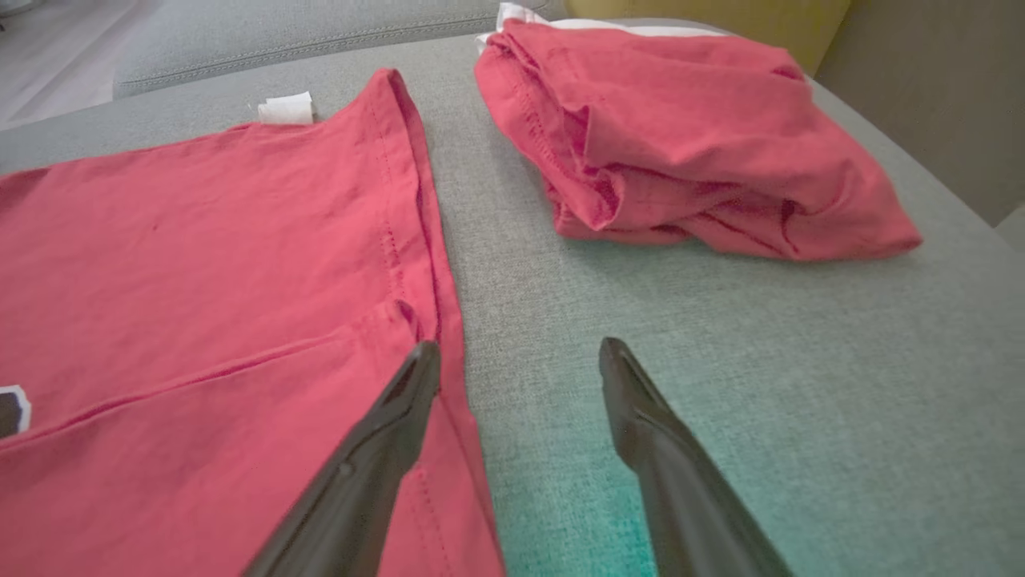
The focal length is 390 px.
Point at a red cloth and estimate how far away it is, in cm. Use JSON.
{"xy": [670, 129], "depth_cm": 13.3}
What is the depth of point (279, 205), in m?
0.170
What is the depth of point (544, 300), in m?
0.144
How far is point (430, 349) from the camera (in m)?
0.100
